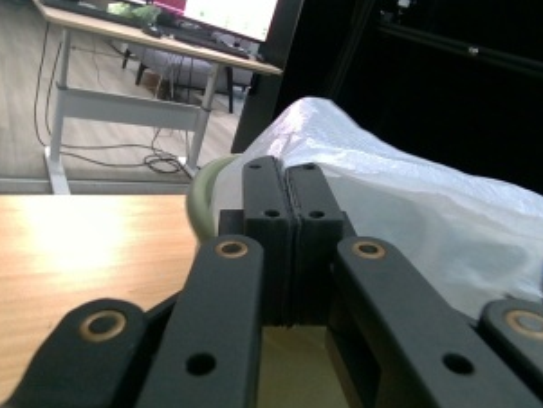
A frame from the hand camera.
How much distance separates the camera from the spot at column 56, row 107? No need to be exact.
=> 1.7m
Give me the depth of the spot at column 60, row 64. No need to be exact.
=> 1.6m
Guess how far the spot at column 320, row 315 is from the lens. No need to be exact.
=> 0.1m
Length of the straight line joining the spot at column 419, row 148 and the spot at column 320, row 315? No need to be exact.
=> 1.5m
